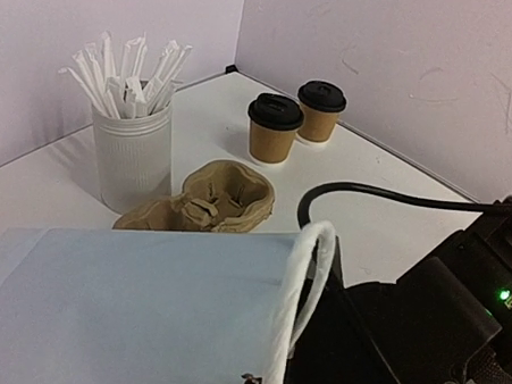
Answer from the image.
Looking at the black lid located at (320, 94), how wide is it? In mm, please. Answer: 82 millimetres
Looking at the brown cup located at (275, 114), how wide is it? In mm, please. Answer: 76 millimetres
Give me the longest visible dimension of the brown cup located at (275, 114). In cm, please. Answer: 11.1 centimetres
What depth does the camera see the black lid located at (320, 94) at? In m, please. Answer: 0.658 metres
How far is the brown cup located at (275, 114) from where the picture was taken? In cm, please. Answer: 58.1 centimetres
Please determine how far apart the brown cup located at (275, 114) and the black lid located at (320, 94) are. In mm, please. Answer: 123 millimetres
